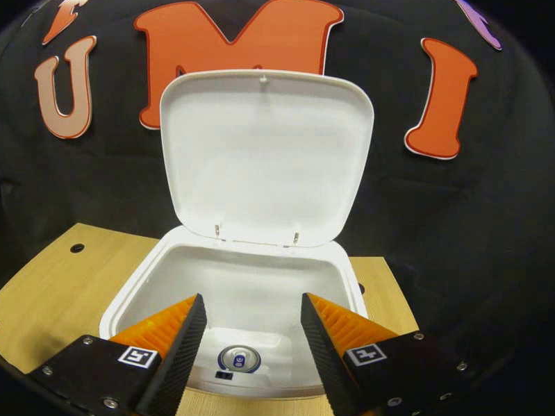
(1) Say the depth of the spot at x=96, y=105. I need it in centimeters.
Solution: Approx. 29.0 cm
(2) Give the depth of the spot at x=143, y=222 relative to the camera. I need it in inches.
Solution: Approx. 20.7 in
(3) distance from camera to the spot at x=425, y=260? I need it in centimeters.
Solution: Approx. 51.7 cm
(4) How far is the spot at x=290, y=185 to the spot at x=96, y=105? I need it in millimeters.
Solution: Approx. 439 mm
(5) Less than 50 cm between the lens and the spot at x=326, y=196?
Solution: Yes
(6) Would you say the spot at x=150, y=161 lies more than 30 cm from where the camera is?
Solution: Yes
